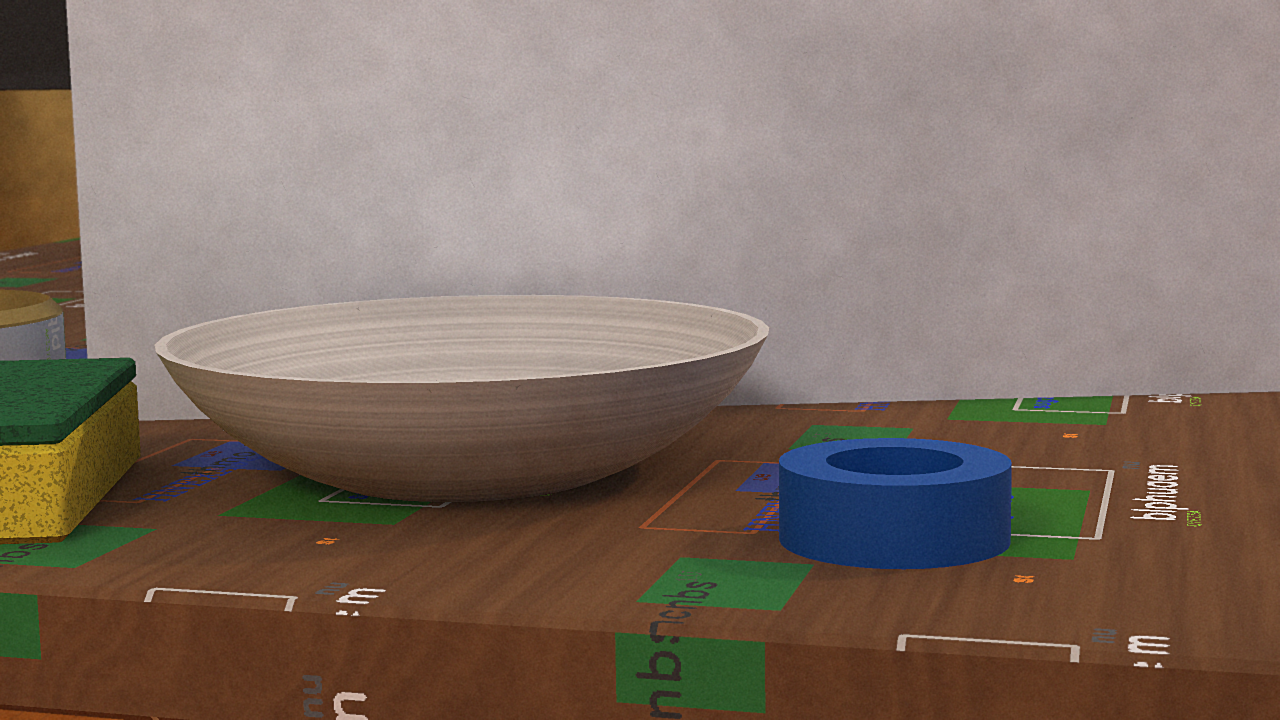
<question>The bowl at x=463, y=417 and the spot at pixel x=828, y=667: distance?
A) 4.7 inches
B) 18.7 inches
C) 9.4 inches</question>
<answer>A)</answer>
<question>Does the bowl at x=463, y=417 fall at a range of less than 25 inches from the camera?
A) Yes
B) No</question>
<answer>A)</answer>
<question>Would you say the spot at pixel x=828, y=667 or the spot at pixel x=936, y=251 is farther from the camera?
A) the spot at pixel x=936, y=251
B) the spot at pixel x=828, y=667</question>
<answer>A)</answer>
